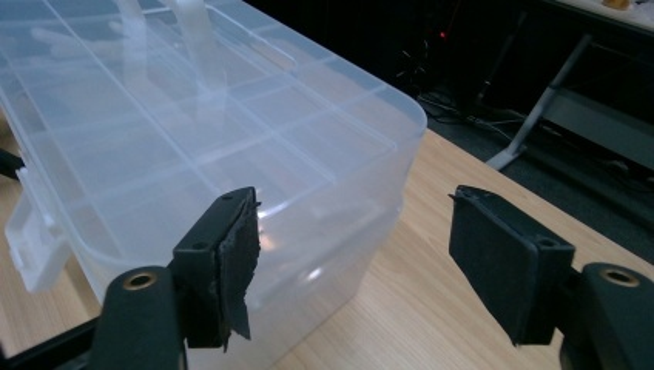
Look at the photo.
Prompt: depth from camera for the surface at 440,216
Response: Roughly 38.5 cm from the viewpoint.

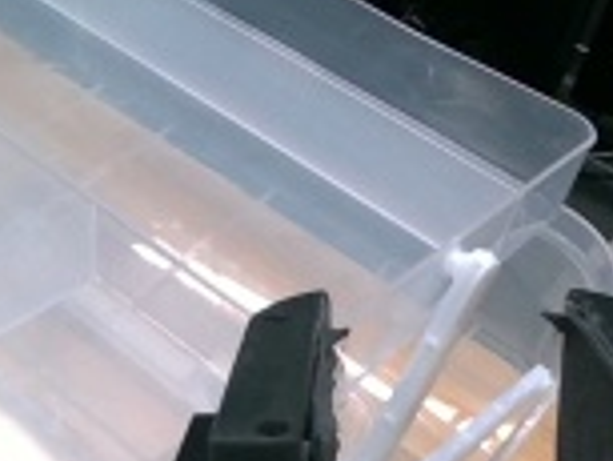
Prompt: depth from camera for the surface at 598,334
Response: Roughly 9.0 cm from the viewpoint.

